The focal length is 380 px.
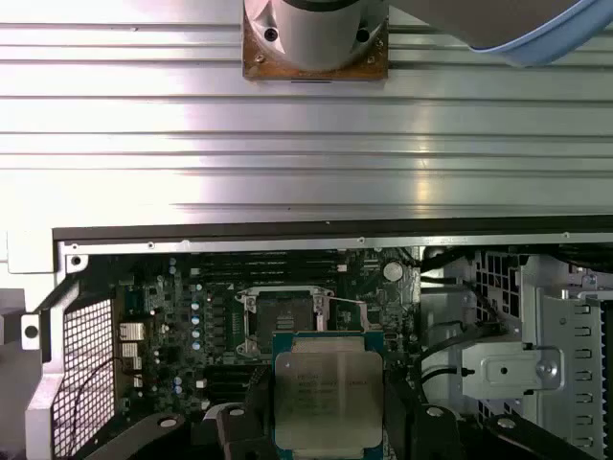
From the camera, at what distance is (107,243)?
0.261 m

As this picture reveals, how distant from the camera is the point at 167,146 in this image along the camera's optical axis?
27.3 cm

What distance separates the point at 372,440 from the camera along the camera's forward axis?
0.150 m

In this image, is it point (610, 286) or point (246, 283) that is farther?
point (246, 283)

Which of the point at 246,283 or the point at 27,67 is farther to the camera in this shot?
the point at 246,283

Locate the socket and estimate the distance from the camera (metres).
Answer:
(283, 322), 0.399 metres

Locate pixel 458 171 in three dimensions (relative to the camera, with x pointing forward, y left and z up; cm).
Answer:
(27.9, -11.3, 4.7)

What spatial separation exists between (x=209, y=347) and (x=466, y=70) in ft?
1.146

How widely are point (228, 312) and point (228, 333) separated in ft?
0.070

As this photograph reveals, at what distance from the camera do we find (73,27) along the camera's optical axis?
27.2cm

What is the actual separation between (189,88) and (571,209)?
29.4cm

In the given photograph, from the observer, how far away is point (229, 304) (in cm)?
39.7

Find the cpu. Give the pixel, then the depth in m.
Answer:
(329, 403), 0.149 m

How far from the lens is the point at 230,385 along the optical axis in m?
0.397

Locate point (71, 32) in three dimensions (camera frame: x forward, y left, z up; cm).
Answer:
(27.2, 16.9, 14.7)

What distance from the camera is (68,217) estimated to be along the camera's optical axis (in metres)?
0.269

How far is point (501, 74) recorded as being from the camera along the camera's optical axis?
0.926 ft

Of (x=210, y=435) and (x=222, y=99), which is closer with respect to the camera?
(x=210, y=435)

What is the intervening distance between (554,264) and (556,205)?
0.044 m
